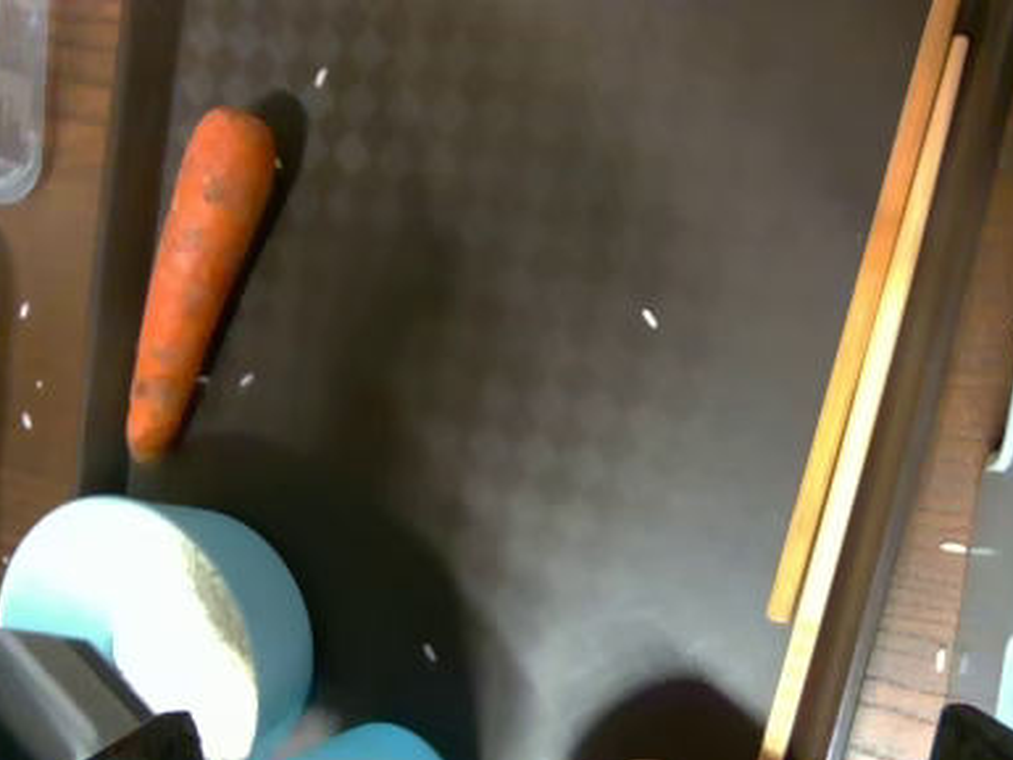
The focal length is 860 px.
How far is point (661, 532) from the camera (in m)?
0.271
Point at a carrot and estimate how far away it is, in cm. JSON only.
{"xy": [222, 193], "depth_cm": 28.6}
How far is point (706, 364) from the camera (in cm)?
26.1
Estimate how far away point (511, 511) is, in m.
0.288
